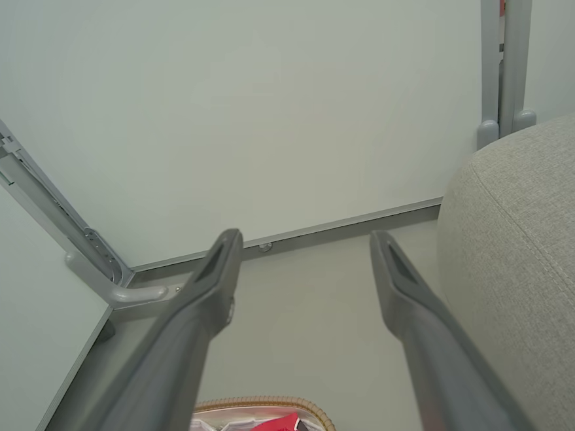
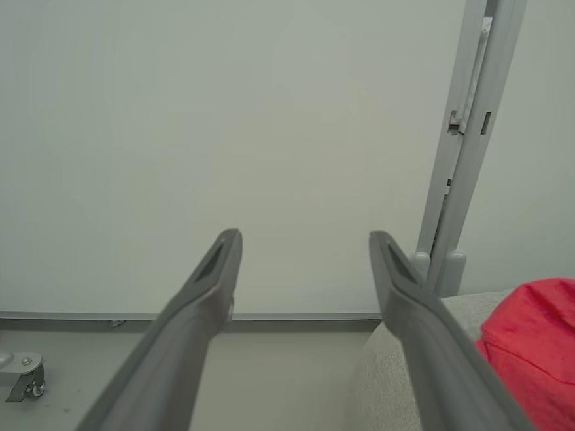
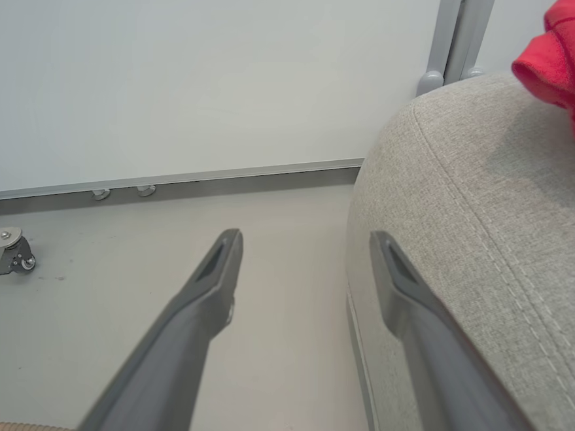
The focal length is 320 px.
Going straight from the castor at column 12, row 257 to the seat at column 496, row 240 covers 27.6 inches.
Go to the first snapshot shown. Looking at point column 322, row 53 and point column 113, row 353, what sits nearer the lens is point column 322, row 53.
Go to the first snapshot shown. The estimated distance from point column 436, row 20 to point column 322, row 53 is 7.7 inches.
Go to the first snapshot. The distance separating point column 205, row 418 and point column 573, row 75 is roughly 32.8 inches.
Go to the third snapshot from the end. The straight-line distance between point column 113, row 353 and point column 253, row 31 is 31.1 inches.
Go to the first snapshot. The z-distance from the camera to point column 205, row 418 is 17.5 inches.
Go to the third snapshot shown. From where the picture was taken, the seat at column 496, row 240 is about 6.1 inches away.
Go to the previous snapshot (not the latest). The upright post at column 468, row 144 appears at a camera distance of 20.3 inches.
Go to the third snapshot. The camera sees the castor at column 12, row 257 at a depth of 21.6 inches.
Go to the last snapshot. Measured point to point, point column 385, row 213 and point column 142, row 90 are 17.6 inches apart.
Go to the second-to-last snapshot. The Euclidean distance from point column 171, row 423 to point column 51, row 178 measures 24.7 inches.
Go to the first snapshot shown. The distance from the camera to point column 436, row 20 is 20.4 inches.
